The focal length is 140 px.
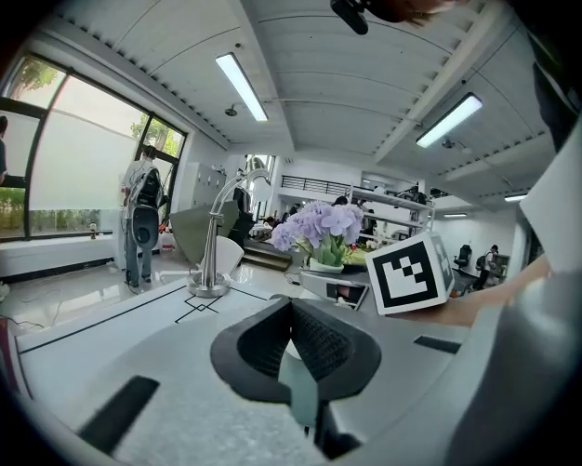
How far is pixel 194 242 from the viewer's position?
2.082 meters

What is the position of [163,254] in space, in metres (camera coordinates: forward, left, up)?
(1.996, 2.291, -0.395)

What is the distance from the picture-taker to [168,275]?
824 millimetres

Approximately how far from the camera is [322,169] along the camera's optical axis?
491.5 centimetres

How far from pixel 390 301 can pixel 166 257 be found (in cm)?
298.6

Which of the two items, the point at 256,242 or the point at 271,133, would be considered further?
the point at 256,242

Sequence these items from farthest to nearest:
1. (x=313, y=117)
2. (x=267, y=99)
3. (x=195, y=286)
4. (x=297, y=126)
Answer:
(x=297, y=126) > (x=313, y=117) > (x=267, y=99) > (x=195, y=286)

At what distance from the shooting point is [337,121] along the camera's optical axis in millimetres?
1954

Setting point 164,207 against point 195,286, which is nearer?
point 195,286

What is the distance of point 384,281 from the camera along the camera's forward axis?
0.117m

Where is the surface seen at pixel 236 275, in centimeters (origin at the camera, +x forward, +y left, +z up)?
(218.8, 89.6, -71.0)

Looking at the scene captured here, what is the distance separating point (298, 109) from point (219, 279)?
101.99 inches

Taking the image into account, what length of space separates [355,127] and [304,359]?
295.1 cm

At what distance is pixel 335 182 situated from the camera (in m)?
4.823

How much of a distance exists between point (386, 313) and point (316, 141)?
11.050 feet

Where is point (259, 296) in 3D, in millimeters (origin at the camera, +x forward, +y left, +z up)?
(450, 105, -216)

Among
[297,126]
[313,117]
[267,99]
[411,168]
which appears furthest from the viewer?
[411,168]

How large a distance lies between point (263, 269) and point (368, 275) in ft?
8.681

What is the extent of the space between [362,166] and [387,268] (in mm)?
3458

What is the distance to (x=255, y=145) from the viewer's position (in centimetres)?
311.6

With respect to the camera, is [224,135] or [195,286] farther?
[224,135]

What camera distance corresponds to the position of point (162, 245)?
196.9 centimetres

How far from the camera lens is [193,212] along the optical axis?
6.877 feet
